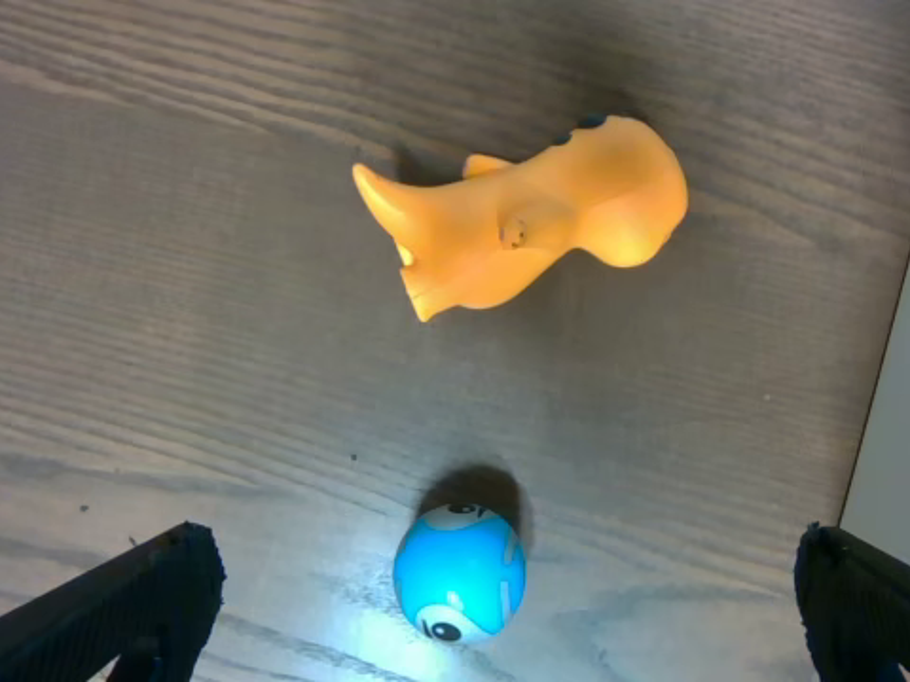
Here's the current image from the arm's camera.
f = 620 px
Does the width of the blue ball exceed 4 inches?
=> No
